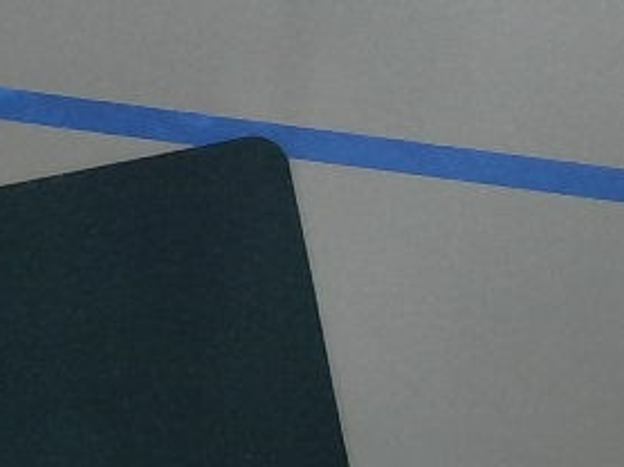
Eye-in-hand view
Relative to the camera, pixel (272, 389) sits at a depth of 32.0cm.
The straight-line distance between pixel (409, 369) and pixel (232, 308) is 5.7cm.
The image puts pixel (232, 308) at a depth of 31.9cm.
As the crow flies, pixel (272, 389) to pixel (542, 205) is 9.9cm.
